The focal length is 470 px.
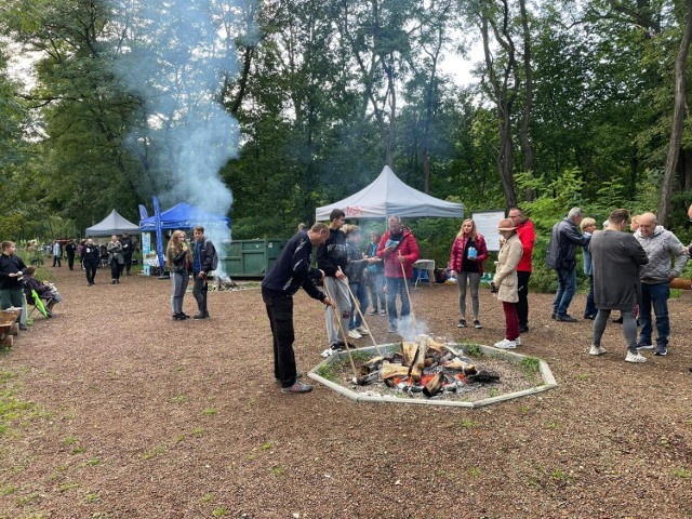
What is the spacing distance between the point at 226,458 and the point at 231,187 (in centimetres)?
2062

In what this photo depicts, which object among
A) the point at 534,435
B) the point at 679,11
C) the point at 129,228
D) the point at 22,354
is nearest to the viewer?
the point at 534,435

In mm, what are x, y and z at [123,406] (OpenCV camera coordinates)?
(-2197, 1448, 4625)

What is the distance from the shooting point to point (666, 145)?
15016mm

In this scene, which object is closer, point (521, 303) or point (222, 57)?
point (521, 303)

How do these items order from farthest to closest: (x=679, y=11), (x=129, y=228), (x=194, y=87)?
1. (x=129, y=228)
2. (x=194, y=87)
3. (x=679, y=11)

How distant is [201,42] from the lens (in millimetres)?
19453

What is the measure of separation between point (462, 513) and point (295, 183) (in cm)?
2073

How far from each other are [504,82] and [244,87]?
12421 mm

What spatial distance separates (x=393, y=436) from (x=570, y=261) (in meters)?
5.40

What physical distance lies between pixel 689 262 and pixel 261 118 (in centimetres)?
1886

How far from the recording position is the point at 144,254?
20266 mm

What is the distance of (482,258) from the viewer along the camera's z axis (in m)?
7.21

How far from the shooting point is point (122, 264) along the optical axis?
18500mm

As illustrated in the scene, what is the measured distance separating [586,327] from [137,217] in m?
28.5

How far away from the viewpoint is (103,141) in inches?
958

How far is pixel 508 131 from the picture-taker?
19344 mm

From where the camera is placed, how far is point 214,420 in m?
4.17

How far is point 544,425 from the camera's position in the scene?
3779 millimetres

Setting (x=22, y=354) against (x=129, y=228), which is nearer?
(x=22, y=354)

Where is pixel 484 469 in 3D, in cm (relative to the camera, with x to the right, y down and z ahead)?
(94, 142, 316)

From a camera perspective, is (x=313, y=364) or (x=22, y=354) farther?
(x=22, y=354)

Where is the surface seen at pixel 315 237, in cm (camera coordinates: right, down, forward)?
(-32, -23, 490)
